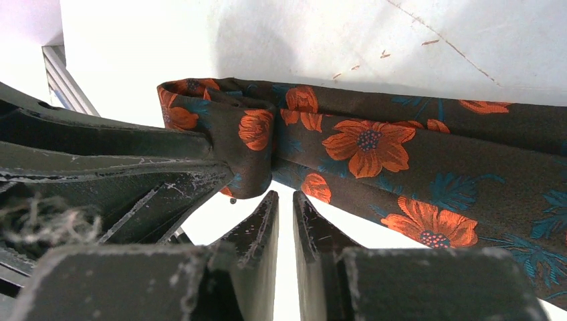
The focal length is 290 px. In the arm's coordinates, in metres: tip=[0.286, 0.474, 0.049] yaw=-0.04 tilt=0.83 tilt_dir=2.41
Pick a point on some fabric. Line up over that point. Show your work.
Fabric: pixel (443, 167)
Where the gripper would land: (318, 175)
Error right in the picture ≈ 0.065 m
Error up in the picture ≈ 0.025 m
Picture right, in the arm's axes = (cos(yaw), sin(yaw)) = (cos(-0.04), sin(-0.04)) = (0.999, -0.040)
Picture up, in the arm's axes = (-sin(yaw), cos(yaw)) = (0.040, 0.999)
Move = error right × picture right + error up × picture up = 0.065 × (0.999, -0.040) + 0.025 × (0.040, 0.999) = (0.066, 0.022) m
Goal = tip + move = (0.286, 0.474) + (0.066, 0.022) = (0.352, 0.496) m
Length of the move = √(0.066² + 0.022²) = 0.070 m
Lined up before moving (within 0.02 m)? 0.070 ≥ 0.02, so no
